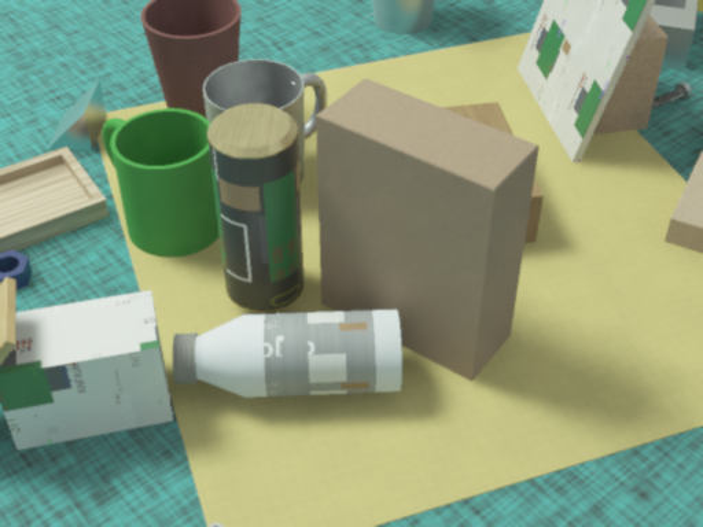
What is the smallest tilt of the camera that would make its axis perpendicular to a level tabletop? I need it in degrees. 47
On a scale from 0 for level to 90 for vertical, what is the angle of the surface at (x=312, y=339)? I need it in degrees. 23
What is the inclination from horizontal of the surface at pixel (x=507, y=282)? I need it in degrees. 90
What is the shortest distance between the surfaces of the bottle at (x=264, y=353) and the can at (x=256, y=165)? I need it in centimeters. 3.2
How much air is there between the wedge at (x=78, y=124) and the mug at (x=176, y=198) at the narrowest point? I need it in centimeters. 5.0
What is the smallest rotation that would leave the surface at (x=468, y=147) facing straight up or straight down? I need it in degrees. 0
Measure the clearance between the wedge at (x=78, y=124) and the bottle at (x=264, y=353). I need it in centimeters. 24.8
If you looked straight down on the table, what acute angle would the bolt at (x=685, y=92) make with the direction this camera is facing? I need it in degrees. 58
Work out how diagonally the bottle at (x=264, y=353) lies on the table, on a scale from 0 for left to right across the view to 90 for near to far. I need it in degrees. 3
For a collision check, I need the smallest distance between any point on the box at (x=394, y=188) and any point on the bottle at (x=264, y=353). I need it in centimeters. 0.4
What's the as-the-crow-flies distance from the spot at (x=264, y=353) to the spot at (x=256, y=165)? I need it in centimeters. 10.9
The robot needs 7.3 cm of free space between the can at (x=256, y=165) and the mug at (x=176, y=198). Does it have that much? no
